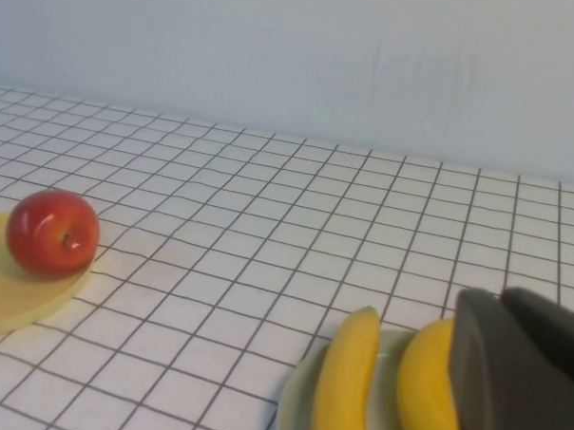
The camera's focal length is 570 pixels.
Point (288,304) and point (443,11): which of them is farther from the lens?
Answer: Point (443,11).
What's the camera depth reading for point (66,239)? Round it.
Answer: 52cm.
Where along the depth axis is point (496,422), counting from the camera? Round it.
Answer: 5cm.
